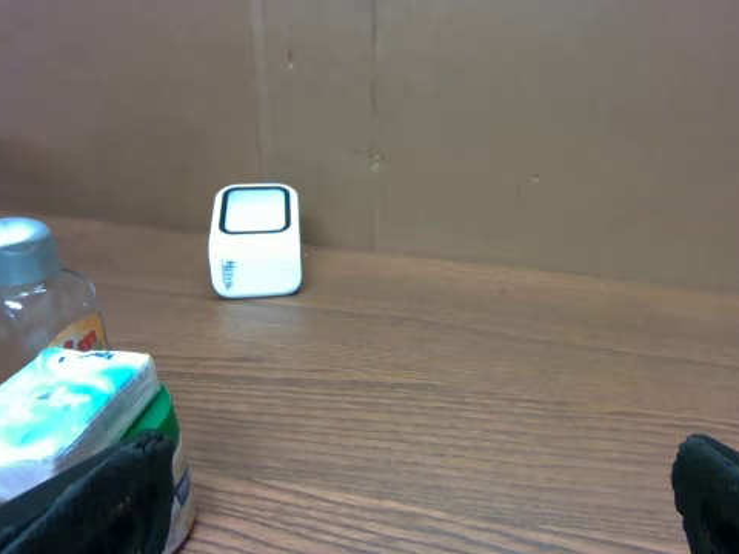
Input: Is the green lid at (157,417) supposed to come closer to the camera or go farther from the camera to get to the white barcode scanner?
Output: farther
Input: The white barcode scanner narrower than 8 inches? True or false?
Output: True
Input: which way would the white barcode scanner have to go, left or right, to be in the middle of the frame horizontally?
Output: right
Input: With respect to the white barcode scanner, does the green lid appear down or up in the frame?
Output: down
